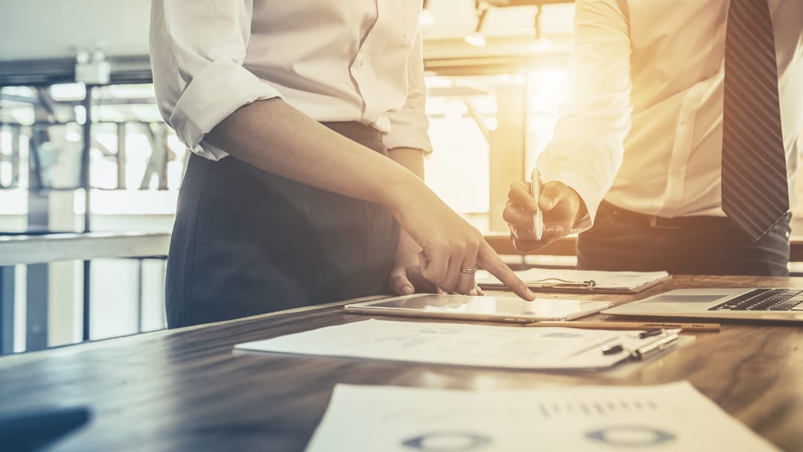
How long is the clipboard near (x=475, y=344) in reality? 32.3 cm
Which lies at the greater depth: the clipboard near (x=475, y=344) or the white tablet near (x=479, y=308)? The white tablet
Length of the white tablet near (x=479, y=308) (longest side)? 24.4 cm
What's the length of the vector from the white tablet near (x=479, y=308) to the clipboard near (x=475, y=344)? 18.8 cm
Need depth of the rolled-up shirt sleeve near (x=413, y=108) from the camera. 146.4 cm
